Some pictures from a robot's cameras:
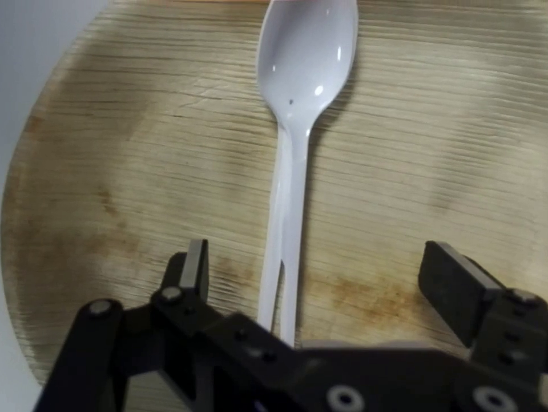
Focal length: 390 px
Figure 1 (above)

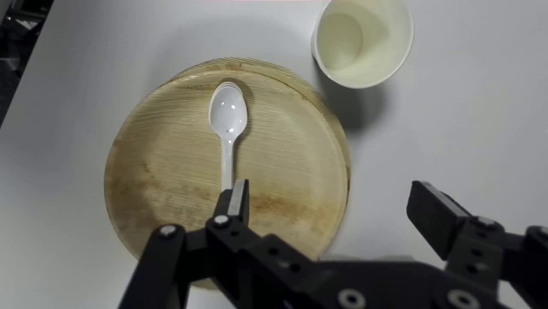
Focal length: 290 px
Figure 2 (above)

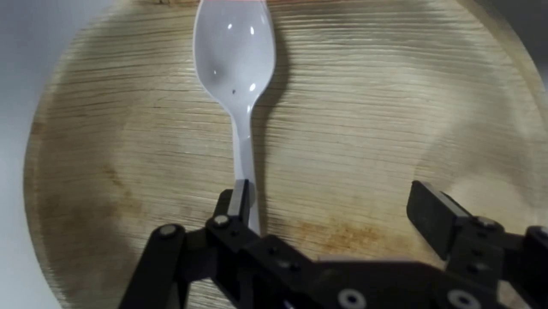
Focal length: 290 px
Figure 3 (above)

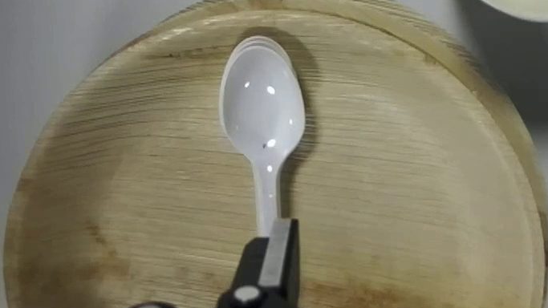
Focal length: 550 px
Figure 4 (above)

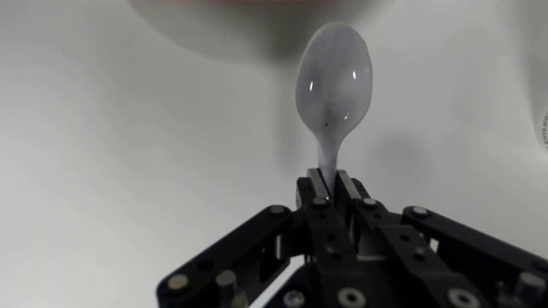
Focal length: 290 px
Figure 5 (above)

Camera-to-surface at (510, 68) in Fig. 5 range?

8.5 in

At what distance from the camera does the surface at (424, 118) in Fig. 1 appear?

6.8 in

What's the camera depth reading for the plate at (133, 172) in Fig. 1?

6.6 in

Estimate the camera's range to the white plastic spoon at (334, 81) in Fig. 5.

6.1 in

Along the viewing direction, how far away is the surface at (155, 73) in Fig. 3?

6.2 in

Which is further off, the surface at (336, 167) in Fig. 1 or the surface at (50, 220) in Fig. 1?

the surface at (336, 167) in Fig. 1

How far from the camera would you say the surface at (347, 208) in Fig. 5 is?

5.4 in

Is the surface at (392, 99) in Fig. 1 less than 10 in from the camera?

yep

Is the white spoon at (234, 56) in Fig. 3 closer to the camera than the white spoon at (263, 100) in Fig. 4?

yep

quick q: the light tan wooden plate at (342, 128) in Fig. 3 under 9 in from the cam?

yep

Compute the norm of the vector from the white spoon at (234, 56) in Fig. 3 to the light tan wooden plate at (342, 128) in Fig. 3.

2.6 in

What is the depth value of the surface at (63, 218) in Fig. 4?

10.6 in

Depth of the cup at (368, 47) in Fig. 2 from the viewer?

11.7 in

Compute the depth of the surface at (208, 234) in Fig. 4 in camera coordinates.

11.1 in

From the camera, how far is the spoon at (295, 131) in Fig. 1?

6.5 in

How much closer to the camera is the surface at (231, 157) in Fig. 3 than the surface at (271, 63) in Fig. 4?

3.0 in

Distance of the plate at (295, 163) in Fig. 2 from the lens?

12.9 in

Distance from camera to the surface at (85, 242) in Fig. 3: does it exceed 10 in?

nope

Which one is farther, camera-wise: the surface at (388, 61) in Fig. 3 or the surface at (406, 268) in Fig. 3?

the surface at (388, 61) in Fig. 3

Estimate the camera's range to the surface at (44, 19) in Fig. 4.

11.6 in

